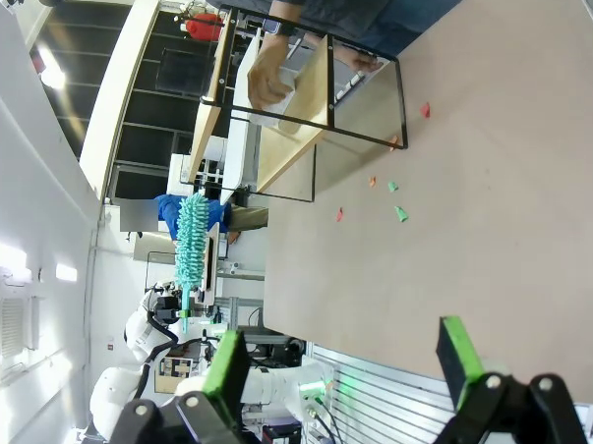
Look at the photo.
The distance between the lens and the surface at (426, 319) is forty-eight centimetres.
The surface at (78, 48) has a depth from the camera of four hundred seventy centimetres.
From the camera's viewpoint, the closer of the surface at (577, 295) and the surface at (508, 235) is the surface at (577, 295).
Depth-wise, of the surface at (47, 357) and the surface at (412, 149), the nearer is the surface at (412, 149).
